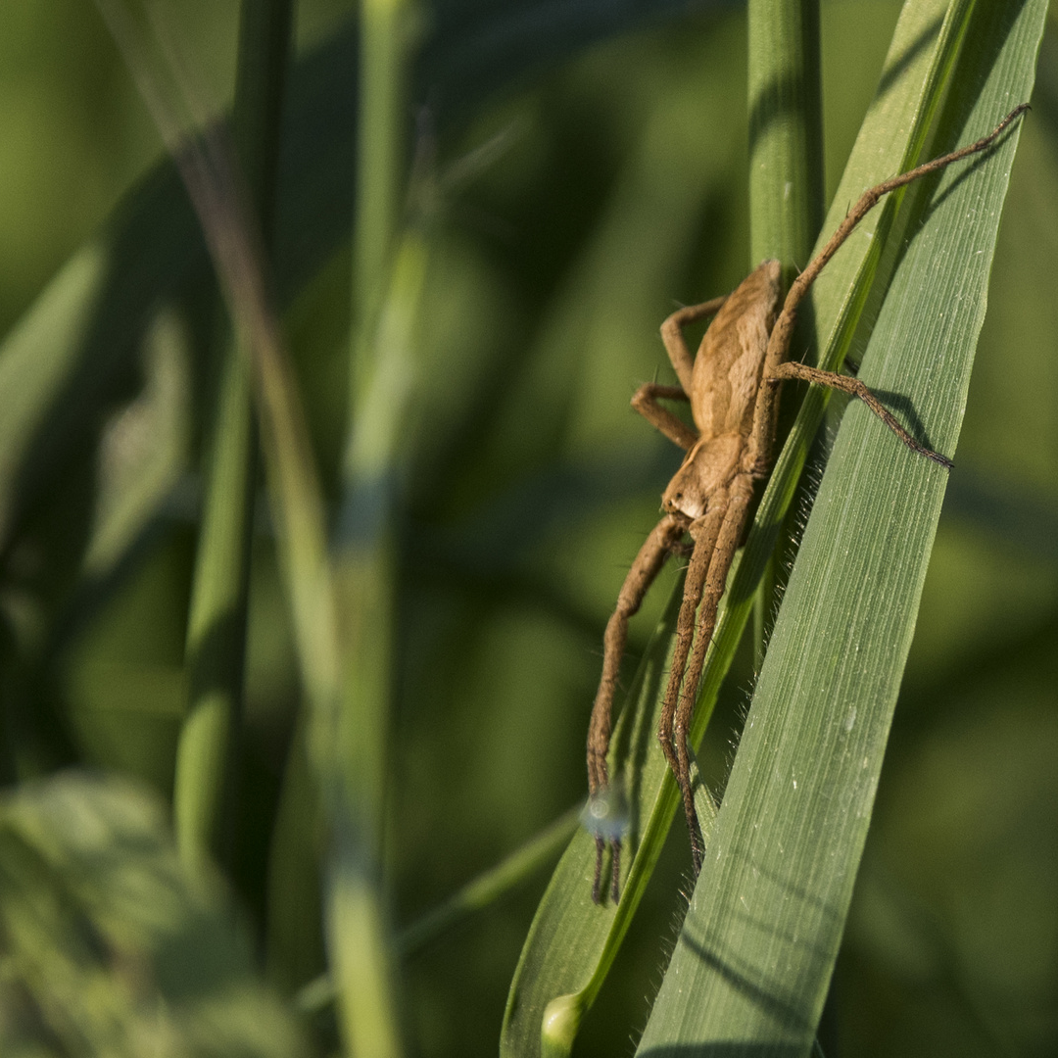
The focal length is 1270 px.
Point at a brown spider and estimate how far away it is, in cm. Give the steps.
Location: (719, 494)
Edge pixels: (595, 900), (1024, 104)
Apparent size = sqrt((1024 - 595)^2 + (900 - 104)^2) = 904 px
True size ≈ 4.2 cm
Distance from the camera = focal length * true size / apparent size = 1270 * 4.2 / 904 = 5.9 cm
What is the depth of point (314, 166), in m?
0.066
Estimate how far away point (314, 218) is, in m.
0.067
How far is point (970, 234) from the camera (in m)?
0.043
